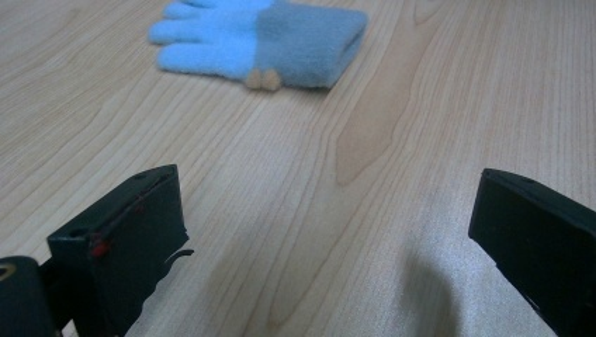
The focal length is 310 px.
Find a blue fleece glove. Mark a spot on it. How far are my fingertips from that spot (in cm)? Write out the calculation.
Where the fingertips would meet: at (324, 188), depth ≈ 11.4 cm
Blue fleece glove: at (270, 44), depth ≈ 16.1 cm
Ahead = object depth - fingertip depth = 16.1 - 11.4 = 4.7 cm
Right of the fingertips ≈ -2.4 cm
Down from the fingertips ≈ -7.3 cm
Total distance = √(ahead² + right² + down²) = √(4.7² + (-2.4)² + (-7.3)²) = 9.0 cm
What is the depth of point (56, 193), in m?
0.130
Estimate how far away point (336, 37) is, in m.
0.154
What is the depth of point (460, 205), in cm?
11.9
